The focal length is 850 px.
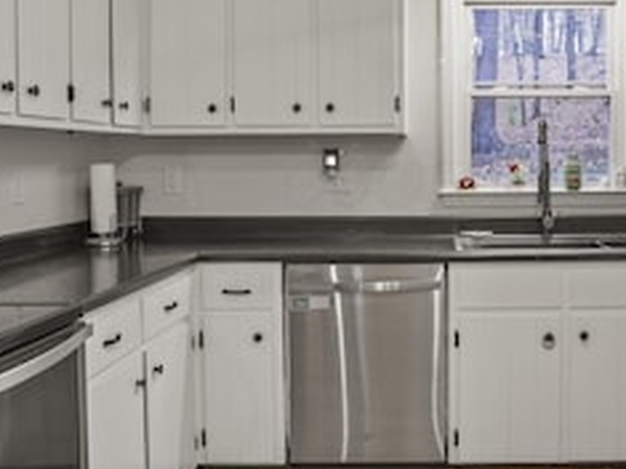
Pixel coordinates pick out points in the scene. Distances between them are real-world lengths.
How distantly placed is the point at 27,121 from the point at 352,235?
1547 mm

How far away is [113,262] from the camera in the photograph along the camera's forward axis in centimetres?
321

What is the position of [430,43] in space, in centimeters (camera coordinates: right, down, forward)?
(54, -87, 382)

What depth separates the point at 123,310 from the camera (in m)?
2.67

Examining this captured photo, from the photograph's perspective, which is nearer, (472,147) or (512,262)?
(512,262)

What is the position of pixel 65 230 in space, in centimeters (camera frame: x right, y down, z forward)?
(-97, -3, 367)

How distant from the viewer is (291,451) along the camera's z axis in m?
3.46

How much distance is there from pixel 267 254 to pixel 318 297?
26 cm

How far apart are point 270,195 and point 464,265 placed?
109 centimetres

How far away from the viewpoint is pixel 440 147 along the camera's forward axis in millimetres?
3859

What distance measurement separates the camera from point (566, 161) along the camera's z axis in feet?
12.5

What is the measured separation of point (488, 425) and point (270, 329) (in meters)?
0.93

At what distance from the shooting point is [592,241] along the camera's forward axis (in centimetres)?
367

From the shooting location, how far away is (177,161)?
13.3ft

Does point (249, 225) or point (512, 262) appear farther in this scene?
point (249, 225)

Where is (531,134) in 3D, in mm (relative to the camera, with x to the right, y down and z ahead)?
(1022, -466, 3853)

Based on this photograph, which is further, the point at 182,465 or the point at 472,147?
the point at 472,147

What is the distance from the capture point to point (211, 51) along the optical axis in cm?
375

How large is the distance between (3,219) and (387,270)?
4.51ft

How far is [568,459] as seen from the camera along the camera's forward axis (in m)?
3.30

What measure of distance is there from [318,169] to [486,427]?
1381 millimetres
